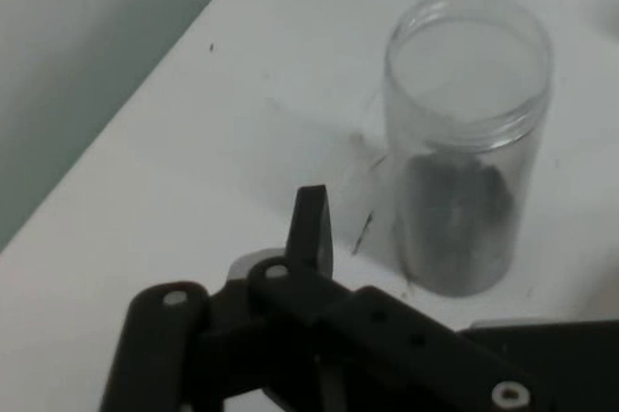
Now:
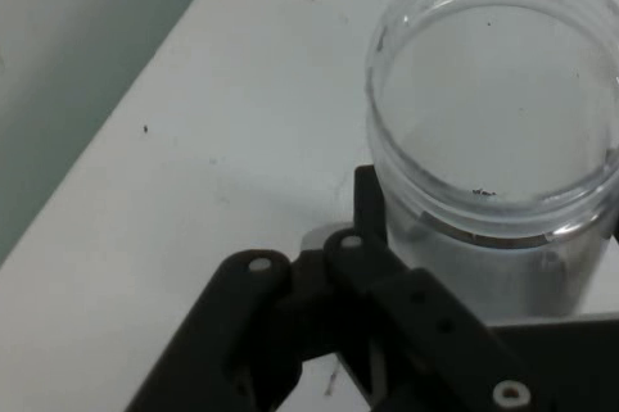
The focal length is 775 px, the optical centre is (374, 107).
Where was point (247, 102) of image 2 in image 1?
[295, 33]
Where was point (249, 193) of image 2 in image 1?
[295, 105]
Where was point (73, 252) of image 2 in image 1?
[150, 142]
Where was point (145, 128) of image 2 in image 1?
[211, 47]
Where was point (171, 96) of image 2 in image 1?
[232, 26]
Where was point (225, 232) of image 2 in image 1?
[274, 134]
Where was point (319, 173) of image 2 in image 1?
[353, 93]
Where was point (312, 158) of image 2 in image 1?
[348, 80]
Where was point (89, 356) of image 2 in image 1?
[161, 220]
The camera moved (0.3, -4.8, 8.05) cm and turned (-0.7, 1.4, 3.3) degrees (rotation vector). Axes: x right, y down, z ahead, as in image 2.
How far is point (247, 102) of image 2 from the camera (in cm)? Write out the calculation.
Match in image 1: (295, 33)
Lens distortion: small
Without the rotation = (295, 33) rotated by (0.7, -1.4, -3.3) degrees = (271, 28)
Shift in y = 28 - 102 = -74 px
Pixels from centre = 28 - 107 = -79 px
Depth = (focal length * move down - pixels from centre * move ahead) / shift = (775 * (-4.8) - (-79) * 8.05) / (-74) = (-3720 - (-635.95)) / (-74) = -3084.05 / (-74) = 41.7 cm
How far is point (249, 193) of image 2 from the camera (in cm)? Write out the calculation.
Match in image 1: (295, 105)
Lens distortion: small
Without the rotation = (295, 105) rotated by (0.7, -1.4, -3.3) degrees = (276, 101)
Shift in y = 101 - 193 = -92 px
Pixels from centre = 101 - 107 = -6 px
Depth = (focal length * move down - pixels from centre * move ahead) / shift = (775 * (-4.8) - (-6) * 8.05) / (-92) = (-3720 - (-48.3)) / (-92) = -3671.7 / (-92) = 39.9 cm
